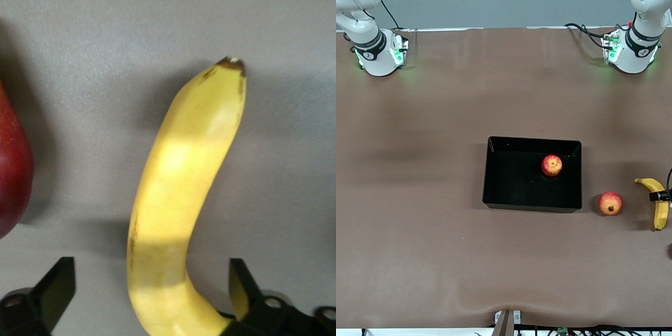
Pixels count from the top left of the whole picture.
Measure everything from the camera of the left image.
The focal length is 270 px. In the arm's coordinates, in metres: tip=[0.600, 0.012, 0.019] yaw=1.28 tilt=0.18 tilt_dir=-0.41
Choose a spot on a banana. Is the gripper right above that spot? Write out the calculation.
Banana: pixel (181, 203)
Spot straight below the gripper: (151, 273)
Gap right in the image ≈ 0.018 m
Gap up in the image ≈ 0.051 m
Image right, in the arm's axes = (cos(yaw), sin(yaw)) = (cos(1.28), sin(1.28)) = (0.287, 0.958)
Image up, in the arm's axes = (-sin(yaw), cos(yaw)) = (-0.958, 0.287)
Move = gap right × image right + gap up × image up = 0.018 × (0.287, 0.958) + 0.051 × (-0.958, 0.287) = (-0.044, 0.032) m
New position = tip + move = (0.600, 0.012) + (-0.044, 0.032) = (0.556, 0.044) m
Distance to move = √((-0.044)² + 0.032²) = 0.054 m
Lined up (within 0.02 m)? 0.054 ≥ 0.02, so no
